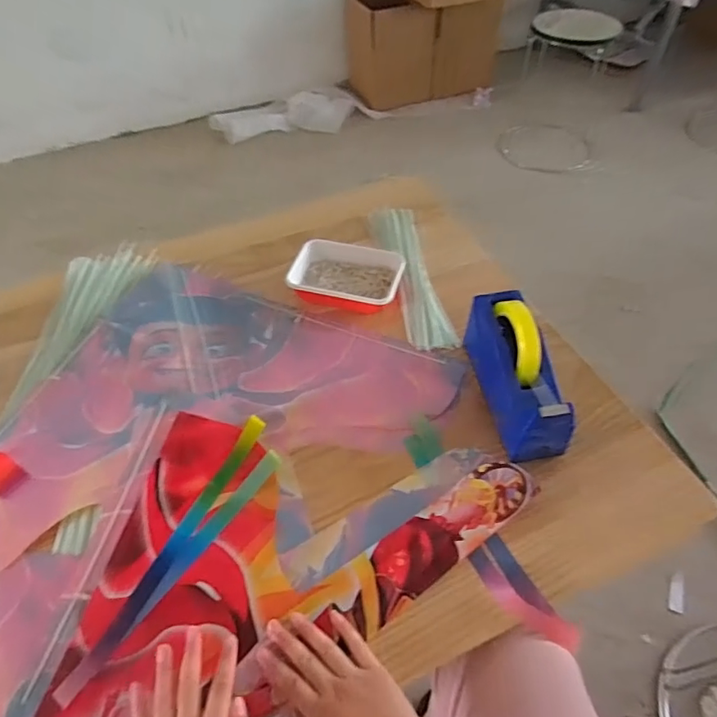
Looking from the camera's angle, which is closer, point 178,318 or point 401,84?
point 178,318

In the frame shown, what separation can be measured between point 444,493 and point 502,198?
181.0 centimetres

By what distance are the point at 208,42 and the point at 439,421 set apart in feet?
6.721

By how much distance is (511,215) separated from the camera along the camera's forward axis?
2.140m

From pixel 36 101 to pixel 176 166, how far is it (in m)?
0.575

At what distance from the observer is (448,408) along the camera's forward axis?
67.6cm

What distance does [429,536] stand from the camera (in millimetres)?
560

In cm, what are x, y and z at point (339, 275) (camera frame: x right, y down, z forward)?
(-3.1, -13.4, 83.4)

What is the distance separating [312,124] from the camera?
2.078 meters

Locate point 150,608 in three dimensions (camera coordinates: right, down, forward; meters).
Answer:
(-0.212, 0.254, 0.528)

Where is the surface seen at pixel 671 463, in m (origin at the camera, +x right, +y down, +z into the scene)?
(0.371, 0.125, 0.615)

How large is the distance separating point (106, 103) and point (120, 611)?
6.976ft

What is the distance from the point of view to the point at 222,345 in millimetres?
751

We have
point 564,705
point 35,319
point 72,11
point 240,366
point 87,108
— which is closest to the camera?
point 564,705

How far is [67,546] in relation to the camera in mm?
580

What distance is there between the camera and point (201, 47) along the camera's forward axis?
206.1 cm

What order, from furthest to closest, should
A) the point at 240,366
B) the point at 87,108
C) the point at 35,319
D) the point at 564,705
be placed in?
the point at 87,108
the point at 35,319
the point at 240,366
the point at 564,705

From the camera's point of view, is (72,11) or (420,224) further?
(72,11)

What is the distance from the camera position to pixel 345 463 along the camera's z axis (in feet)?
2.101

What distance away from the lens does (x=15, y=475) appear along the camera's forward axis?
24.40 inches

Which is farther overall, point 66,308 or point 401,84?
point 401,84

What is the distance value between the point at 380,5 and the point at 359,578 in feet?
7.005

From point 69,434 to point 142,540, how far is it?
7.39 inches
